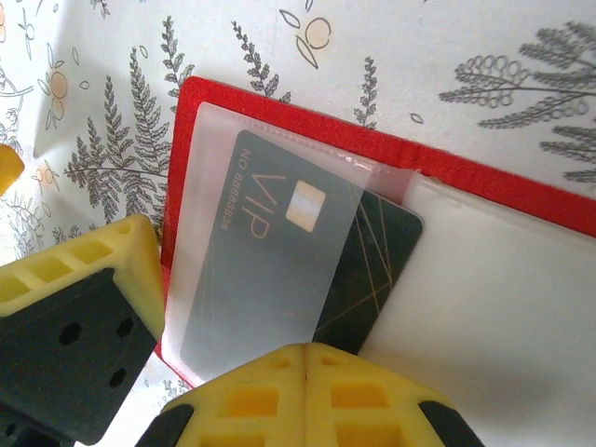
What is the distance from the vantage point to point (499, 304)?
0.08m

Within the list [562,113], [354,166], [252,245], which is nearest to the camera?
[562,113]

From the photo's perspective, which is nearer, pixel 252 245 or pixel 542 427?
pixel 542 427

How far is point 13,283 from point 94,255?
0.02 meters

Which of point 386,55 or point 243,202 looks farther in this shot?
point 243,202

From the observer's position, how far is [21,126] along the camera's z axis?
0.18 meters

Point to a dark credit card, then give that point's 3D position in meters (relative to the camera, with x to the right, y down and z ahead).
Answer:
[372,261], at (0.018, 0.009, 0.089)

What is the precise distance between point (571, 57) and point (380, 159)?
0.131 ft

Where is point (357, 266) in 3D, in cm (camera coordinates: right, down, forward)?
(1.4, 1.1, 9.2)

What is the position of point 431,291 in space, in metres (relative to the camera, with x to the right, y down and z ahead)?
(0.030, 0.016, 0.083)

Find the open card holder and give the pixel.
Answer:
[306,128]

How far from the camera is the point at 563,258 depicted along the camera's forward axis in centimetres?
6.8

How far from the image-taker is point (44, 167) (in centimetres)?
17.2

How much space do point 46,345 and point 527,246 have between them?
10.8 centimetres

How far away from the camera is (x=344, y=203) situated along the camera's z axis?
0.09 m

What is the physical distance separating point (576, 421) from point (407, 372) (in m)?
0.03

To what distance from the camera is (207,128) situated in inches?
4.40

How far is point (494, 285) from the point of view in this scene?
2.99 inches

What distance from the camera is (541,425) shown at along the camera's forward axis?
0.07m
